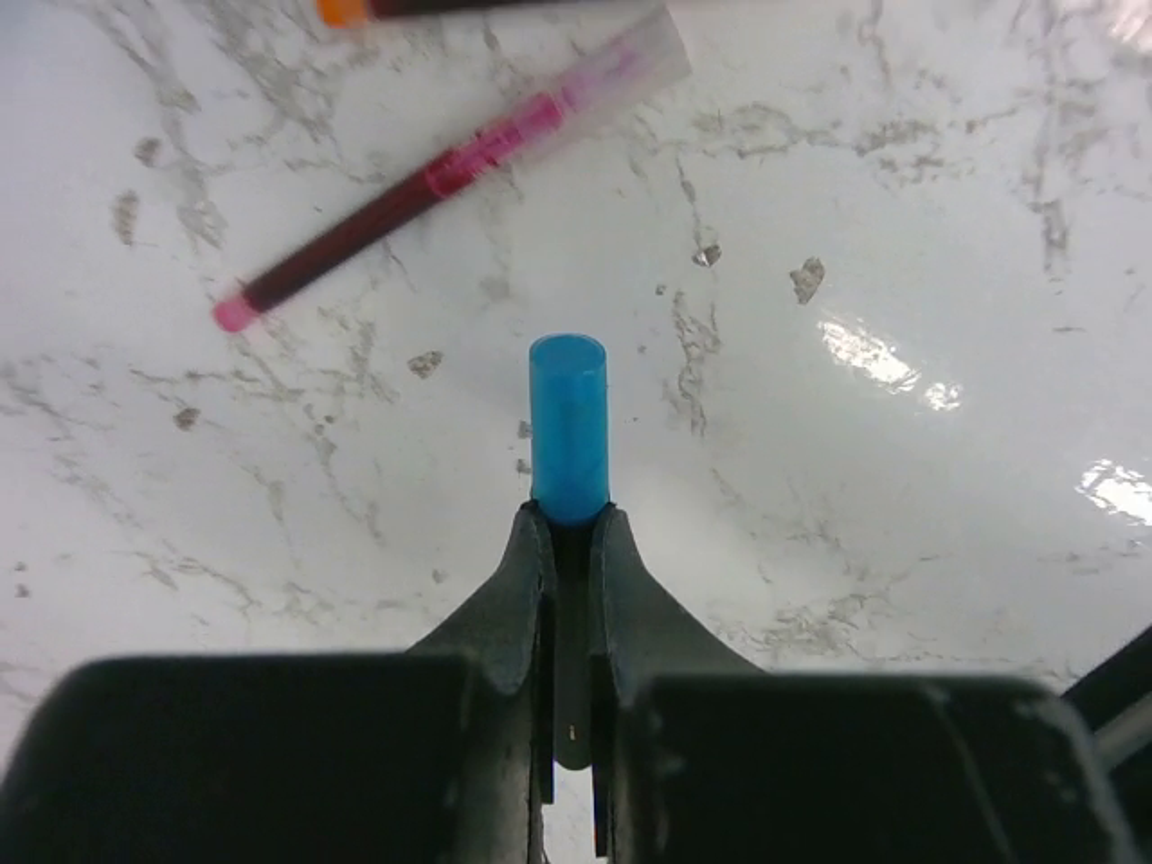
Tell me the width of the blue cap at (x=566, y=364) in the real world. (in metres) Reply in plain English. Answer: Measured across, the blue cap at (x=566, y=364) comes to 0.014 m.
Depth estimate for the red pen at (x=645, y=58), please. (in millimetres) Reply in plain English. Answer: The distance between the lens and the red pen at (x=645, y=58) is 156 mm.
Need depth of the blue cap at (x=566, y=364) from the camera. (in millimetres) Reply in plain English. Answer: The estimated depth of the blue cap at (x=566, y=364) from the camera is 128 mm.
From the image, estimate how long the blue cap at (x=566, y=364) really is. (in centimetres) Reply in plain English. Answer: The estimated length of the blue cap at (x=566, y=364) is 3.6 cm.
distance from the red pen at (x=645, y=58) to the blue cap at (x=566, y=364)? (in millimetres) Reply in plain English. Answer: The distance of the red pen at (x=645, y=58) from the blue cap at (x=566, y=364) is about 78 mm.
